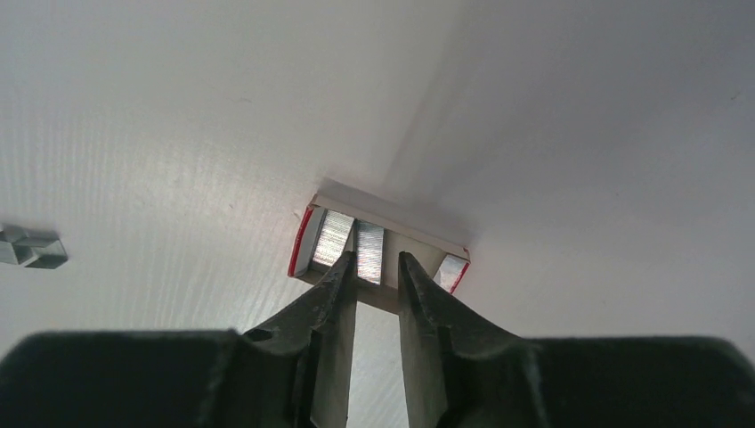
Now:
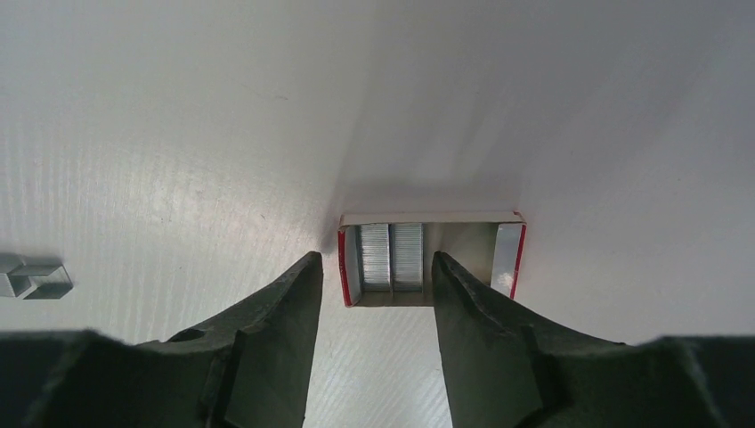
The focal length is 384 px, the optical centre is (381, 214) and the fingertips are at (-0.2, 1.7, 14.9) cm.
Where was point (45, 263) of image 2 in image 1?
[45, 236]
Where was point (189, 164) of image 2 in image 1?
[166, 155]
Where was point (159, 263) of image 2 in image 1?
[141, 243]
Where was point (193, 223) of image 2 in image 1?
[170, 209]
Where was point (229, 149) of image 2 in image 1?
[201, 144]
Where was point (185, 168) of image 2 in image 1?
[163, 159]
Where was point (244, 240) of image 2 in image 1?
[215, 227]
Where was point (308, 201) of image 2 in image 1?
[271, 195]
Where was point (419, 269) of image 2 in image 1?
[379, 266]
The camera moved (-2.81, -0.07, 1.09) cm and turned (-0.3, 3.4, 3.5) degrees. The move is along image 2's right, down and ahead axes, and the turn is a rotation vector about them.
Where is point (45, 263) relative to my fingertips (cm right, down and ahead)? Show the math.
Same point in image 1: (45, 236)
Lens distortion: small
With the camera's turn undone = (45, 236) rotated by (0.3, -3.4, -3.5) degrees = (5, 258)
Disparity in x = 5 - 45 = -40 px
Pixels from centre = 5 - 381 = -376 px
Depth = (focal length * move right - pixels from centre * move ahead) / disparity = (384 * (-2.81) - (-376) * 1.09) / (-40) = (-1079.04 - (-409.84)) / (-40) = -669.2 / (-40) = 16.7 cm
Right of the camera ~ -14.8 cm
Down from the camera ~ 2.2 cm
From the fingertips = (right, down, depth) - fingertips = (-14.8, 2.2, 16.7) - (-0.2, 1.7, 14.9) = (-14.6, 0.5, 1.8) cm
Between the fingers? no
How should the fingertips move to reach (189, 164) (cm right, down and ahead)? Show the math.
Same point in image 1: (166, 155)
Lens distortion: small
With the camera's turn undone = (166, 155) rotated by (0.3, -3.4, -3.5) degrees = (131, 165)
Disparity in x = 131 - 189 = -58 px
Pixels from centre = 131 - 381 = -250 px
Depth = (focal length * move right - pixels from centre * move ahead) / disparity = (384 * (-2.81) - (-250) * 1.09) / (-58) = (-1079.04 - (-272.5)) / (-58) = -806.54 / (-58) = 13.9 cm
Right of the camera = (x - centre x) * depth / focal length = (189 - 381) * 13.9 / 384 = -7.0 cm
Down from the camera = (y - centre y) * depth / focal length = (164 - 214) * 13.9 / 384 = -1.8 cm
From the fingertips = (right, down, depth) - fingertips = (-7.0, -1.8, 13.9) - (-0.2, 1.7, 14.9) = (-6.8, -3.5, -1.0) cm
Between the fingers? no
